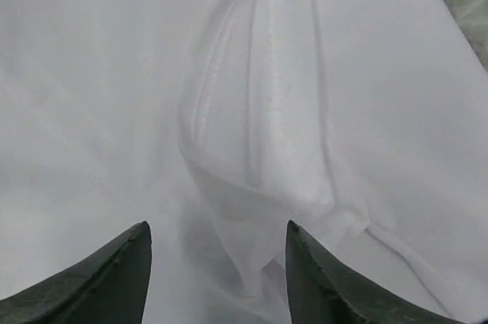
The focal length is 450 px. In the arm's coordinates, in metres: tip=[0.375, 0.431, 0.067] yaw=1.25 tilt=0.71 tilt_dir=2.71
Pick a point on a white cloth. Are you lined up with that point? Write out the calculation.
White cloth: at (43, 116)
Where the gripper would land, going straight down: (211, 204)
Offset right in the image ≈ -0.067 m
Offset up in the image ≈ 0.038 m
Image right, in the arm's axes = (cos(yaw), sin(yaw)) = (cos(1.25), sin(1.25)) = (0.315, 0.949)
Image up, in the arm's axes = (-sin(yaw), cos(yaw)) = (-0.949, 0.315)
Move = offset right × image right + offset up × image up = -0.067 × (0.315, 0.949) + 0.038 × (-0.949, 0.315) = (-0.057, -0.052) m
New position = tip + move = (0.375, 0.431) + (-0.057, -0.052) = (0.318, 0.379) m
Distance to move = √((-0.057)² + (-0.052)²) = 0.077 m
Lined up (within 0.02 m)? 0.077 ≥ 0.02, so no
